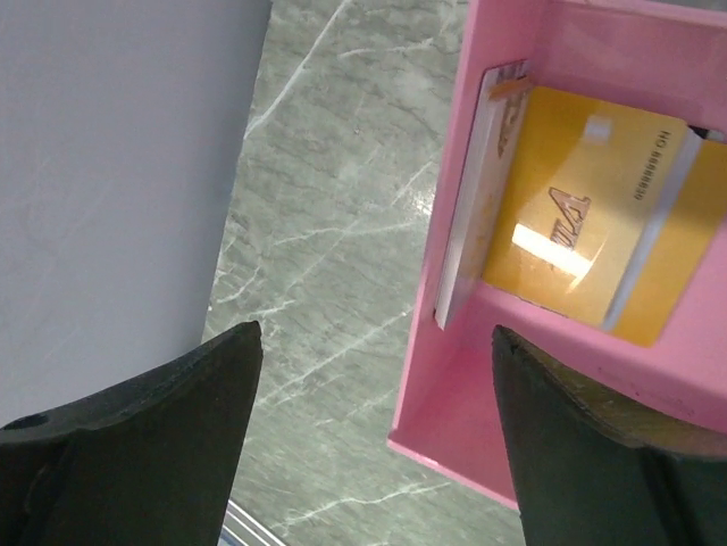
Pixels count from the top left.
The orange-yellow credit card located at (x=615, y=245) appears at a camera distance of 19 cm.
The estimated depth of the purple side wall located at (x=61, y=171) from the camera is 23 cm.
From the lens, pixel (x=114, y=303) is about 31 cm away.
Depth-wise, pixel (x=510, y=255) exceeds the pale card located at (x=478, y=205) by 4 cm.
